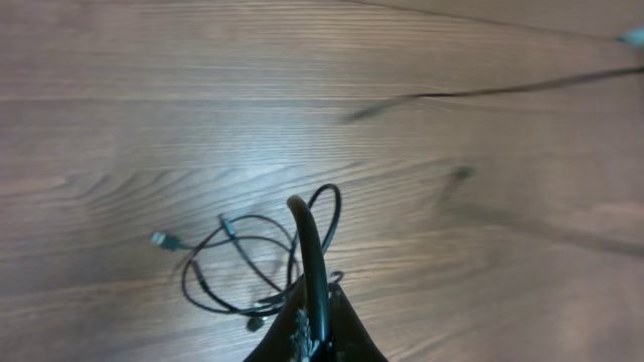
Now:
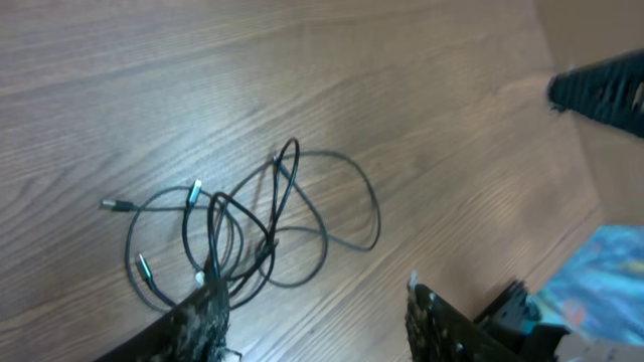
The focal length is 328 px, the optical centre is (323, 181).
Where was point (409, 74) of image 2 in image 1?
[503, 169]
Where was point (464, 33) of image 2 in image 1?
[568, 144]
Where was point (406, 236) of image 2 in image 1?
[459, 327]
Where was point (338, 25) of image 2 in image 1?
[450, 108]
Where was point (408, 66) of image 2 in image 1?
[504, 161]
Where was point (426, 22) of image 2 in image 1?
[532, 125]
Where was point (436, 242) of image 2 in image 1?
[488, 344]
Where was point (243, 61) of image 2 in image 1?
[359, 119]
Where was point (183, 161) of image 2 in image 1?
[284, 191]
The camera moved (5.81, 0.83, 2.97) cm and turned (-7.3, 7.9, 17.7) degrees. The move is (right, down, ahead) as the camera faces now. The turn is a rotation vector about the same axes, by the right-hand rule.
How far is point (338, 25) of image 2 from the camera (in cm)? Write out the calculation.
In image 1: (450, 108)
Lens distortion: small
With the camera's turn undone = (450, 108) rotated by (7.3, -7.9, -17.7) degrees = (371, 38)
Shift in x = 371 - 338 = 33 px
Pixels from centre = 371 - 323 = 48 px
Depth = (focal length × move right - pixels from centre × move ahead) / shift = (328 × 5.81 - 48 × 2.97) / 33 = (1905.68 - 142.56) / 33 = 1763.12 / 33 = 53.4 cm
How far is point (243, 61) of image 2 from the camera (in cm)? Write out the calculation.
In image 1: (359, 119)
Lens distortion: small
With the camera's turn undone = (359, 119) rotated by (7.3, -7.9, -17.7) degrees = (287, 74)
Shift in x = 287 - 243 = 44 px
Pixels from centre = 287 - 323 = -36 px
Depth = (focal length × move right - pixels from centre × move ahead) / shift = (328 × 5.81 - (-36) × 2.97) / 44 = (1905.68 - (-106.92)) / 44 = 2012.6 / 44 = 45.7 cm
